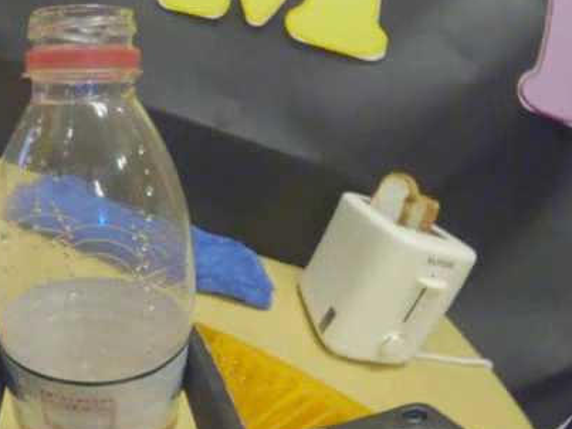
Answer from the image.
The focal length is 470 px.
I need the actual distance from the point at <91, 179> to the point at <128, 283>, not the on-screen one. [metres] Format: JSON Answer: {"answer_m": 0.030}
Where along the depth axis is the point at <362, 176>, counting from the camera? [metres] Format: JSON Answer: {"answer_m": 0.706}
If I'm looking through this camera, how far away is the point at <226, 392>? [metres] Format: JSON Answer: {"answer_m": 0.113}
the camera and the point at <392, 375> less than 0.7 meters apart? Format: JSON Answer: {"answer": true}
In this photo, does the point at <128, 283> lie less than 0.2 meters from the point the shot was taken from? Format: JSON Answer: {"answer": true}
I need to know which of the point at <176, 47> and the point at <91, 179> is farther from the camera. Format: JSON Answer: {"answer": "point at <176, 47>"}
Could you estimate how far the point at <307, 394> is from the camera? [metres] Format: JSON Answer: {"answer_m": 0.115}
